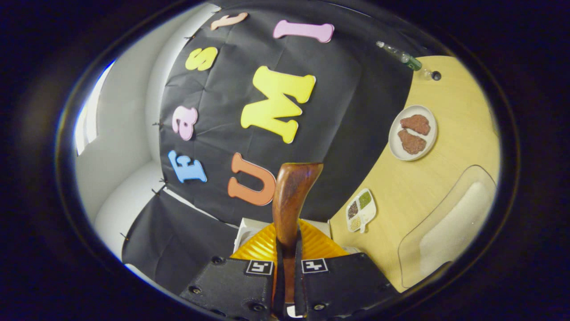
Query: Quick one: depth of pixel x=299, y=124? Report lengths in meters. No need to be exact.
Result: Roughly 0.60 meters from the viewpoint.
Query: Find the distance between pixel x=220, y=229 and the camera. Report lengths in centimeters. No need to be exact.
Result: 82 centimeters, roughly.
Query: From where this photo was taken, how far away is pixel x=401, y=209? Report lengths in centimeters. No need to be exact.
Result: It's roughly 28 centimeters from the lens.
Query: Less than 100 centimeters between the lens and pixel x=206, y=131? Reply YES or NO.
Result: YES
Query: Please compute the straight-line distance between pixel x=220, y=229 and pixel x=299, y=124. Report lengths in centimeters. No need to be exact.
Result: Close to 91 centimeters.
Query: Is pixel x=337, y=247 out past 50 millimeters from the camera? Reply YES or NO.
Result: YES
